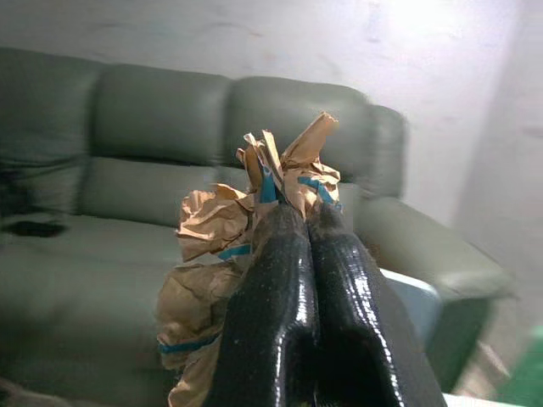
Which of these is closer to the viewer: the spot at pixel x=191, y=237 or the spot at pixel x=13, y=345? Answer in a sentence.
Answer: Comparing how far the spot at pixel x=191, y=237 and the spot at pixel x=13, y=345 are from the camera, the nearer is the spot at pixel x=191, y=237.
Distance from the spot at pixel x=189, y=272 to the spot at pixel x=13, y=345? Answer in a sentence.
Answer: The spot at pixel x=189, y=272 lies at a distance from the spot at pixel x=13, y=345 of about 961 mm.
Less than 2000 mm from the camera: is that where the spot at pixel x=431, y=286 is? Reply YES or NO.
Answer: YES
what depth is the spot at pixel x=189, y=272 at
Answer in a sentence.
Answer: From the viewpoint of this photo, the spot at pixel x=189, y=272 is 121 mm away.
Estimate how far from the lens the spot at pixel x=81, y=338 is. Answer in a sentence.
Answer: Measured from the camera, the spot at pixel x=81, y=338 is 795 mm away.
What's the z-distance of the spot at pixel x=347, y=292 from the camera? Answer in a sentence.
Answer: The distance between the lens and the spot at pixel x=347, y=292 is 60 mm.
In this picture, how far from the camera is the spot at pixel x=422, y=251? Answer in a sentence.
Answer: The spot at pixel x=422, y=251 appears at a camera distance of 891 mm.
